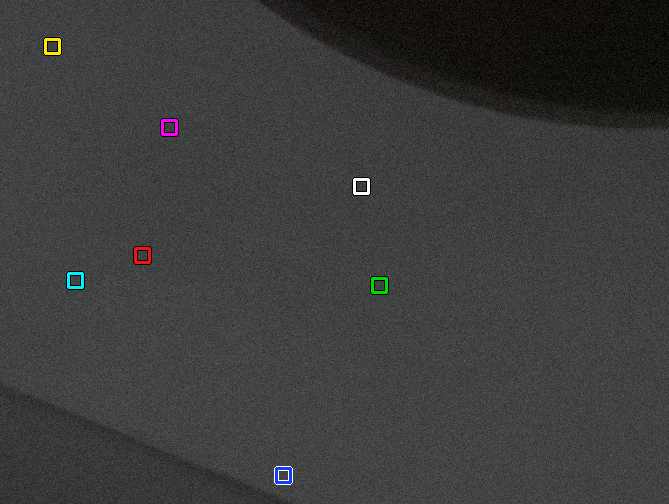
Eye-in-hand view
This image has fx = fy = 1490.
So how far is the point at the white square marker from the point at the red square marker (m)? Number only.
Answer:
0.062
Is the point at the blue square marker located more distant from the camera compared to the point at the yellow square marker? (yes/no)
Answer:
yes
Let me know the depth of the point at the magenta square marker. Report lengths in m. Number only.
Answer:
0.371
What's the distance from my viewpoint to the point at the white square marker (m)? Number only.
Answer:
0.380
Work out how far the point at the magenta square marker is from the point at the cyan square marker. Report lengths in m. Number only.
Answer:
0.055
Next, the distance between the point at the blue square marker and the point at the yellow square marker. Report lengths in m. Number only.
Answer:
0.147
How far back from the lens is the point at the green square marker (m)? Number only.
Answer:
0.396
